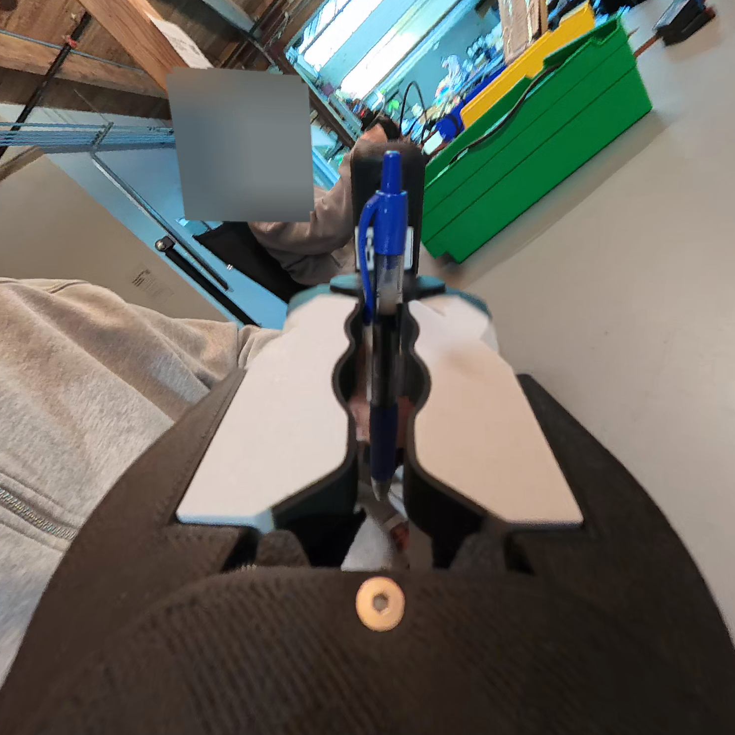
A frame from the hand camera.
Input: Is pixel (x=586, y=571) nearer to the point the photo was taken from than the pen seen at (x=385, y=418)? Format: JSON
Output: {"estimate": true}
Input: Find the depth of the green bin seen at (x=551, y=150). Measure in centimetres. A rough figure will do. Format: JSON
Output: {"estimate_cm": 41}
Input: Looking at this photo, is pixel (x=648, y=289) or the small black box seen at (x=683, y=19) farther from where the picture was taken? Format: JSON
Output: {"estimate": "small black box seen at (x=683, y=19)"}
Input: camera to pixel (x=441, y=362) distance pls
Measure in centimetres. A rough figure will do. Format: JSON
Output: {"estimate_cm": 10}
